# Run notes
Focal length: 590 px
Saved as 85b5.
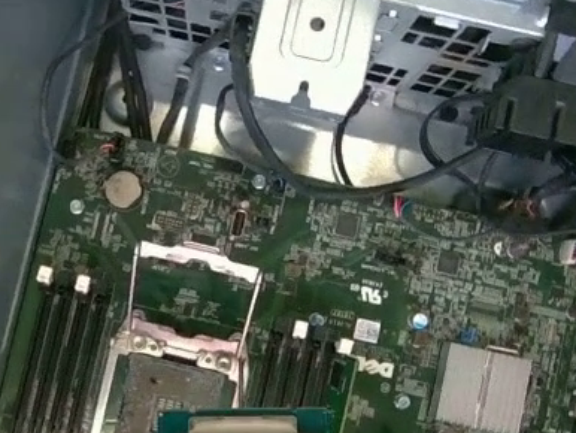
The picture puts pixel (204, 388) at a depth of 306 millimeters.
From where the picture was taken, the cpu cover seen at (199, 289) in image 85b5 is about 316 millimeters away.
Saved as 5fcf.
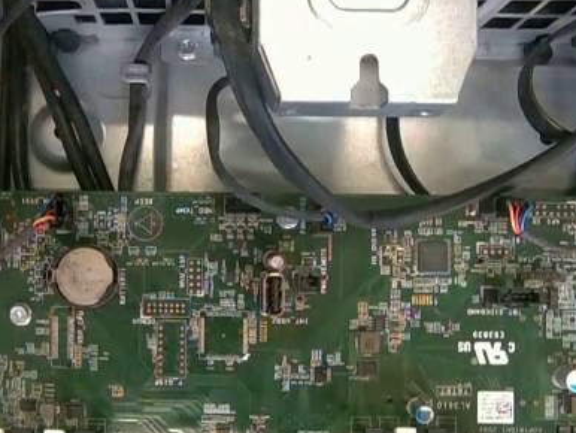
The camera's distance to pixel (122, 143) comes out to 225 millimeters.
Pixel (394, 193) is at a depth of 231 millimeters.
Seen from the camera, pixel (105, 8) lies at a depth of 203 millimeters.
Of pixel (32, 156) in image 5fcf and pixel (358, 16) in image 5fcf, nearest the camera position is pixel (358, 16) in image 5fcf.
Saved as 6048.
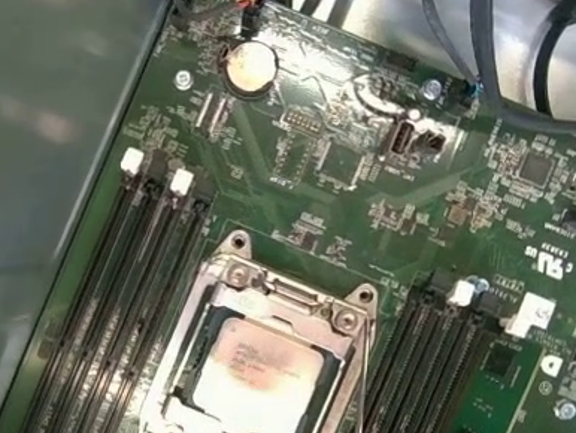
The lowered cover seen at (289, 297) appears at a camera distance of 235 millimeters.
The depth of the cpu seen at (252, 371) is 229 millimeters.
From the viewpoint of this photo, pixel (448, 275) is 239 millimeters away.
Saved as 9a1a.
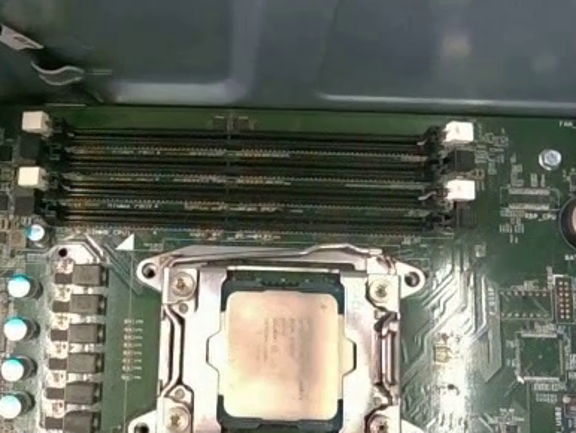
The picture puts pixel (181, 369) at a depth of 198 millimeters.
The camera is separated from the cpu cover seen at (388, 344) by 206 millimeters.
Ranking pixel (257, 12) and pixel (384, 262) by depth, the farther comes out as pixel (384, 262).
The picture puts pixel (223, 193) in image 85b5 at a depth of 324 millimeters.
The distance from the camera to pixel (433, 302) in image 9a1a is 218 millimeters.
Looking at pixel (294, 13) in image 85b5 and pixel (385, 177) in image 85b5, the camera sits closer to pixel (294, 13) in image 85b5.
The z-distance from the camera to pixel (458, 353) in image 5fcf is 215 millimeters.
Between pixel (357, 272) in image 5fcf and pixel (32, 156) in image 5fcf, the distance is 130 millimeters.
